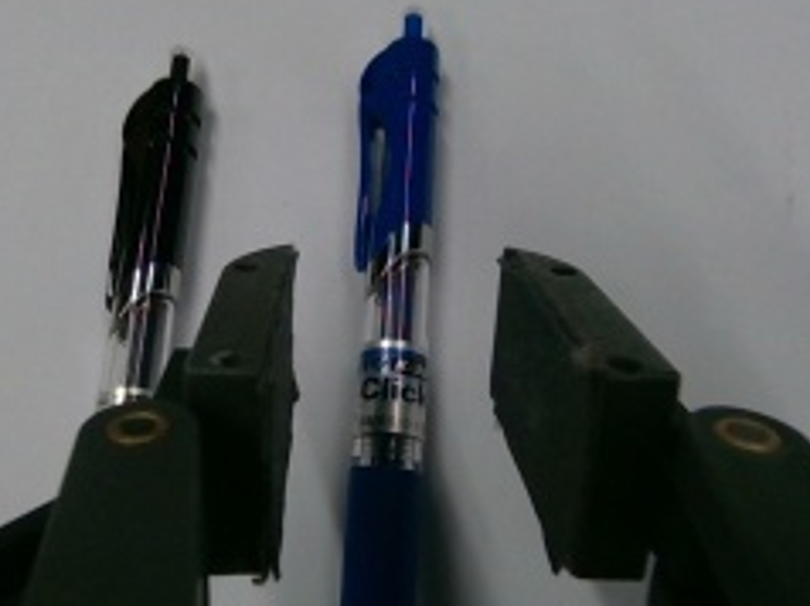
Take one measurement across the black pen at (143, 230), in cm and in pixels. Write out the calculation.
True size ≈ 1.3 cm
Endpoints: (116, 228), (184, 235)
Apparent size = sqrt((184 - 116)^2 + (235 - 228)^2) = 68 px
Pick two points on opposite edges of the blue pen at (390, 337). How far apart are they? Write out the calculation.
True size ≈ 1.0 cm
Endpoints: (364, 336), (426, 339)
Apparent size = sqrt((426 - 364)^2 + (339 - 336)^2) = 62 px
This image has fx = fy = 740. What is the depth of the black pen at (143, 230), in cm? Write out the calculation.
Depth = focal length * true size / apparent size = 740 * 1.3 / 68 = 14.1 cm
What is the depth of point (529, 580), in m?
0.114
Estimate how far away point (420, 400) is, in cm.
12.2
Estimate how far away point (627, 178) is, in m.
0.142
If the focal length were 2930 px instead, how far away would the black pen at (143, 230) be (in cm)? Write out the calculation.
Depth = focal length * true size / apparent size = 2930 * 1.3 / 68 = 56.0 cm
